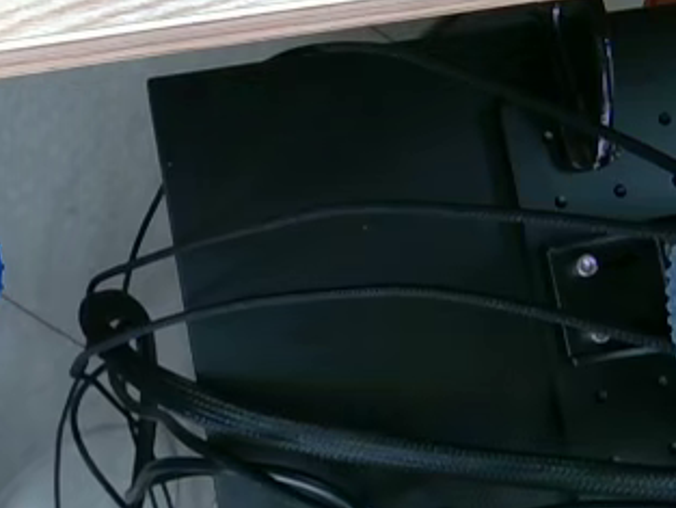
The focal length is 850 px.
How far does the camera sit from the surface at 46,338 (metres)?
0.789 metres.
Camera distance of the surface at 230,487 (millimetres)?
364 millimetres.
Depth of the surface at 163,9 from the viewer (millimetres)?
146 millimetres.
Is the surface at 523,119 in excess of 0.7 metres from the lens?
No.
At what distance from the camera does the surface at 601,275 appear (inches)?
15.2 inches.
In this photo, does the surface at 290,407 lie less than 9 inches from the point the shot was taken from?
No.
